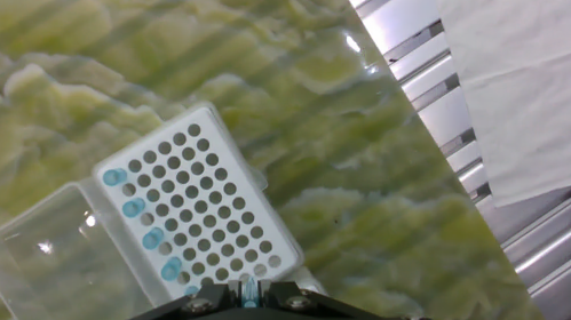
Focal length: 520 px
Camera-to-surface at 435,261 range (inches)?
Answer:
15.2 in.
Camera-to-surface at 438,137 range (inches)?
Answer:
15.2 in.
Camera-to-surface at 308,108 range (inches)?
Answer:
14.7 in.
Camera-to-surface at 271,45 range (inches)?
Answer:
14.6 in.
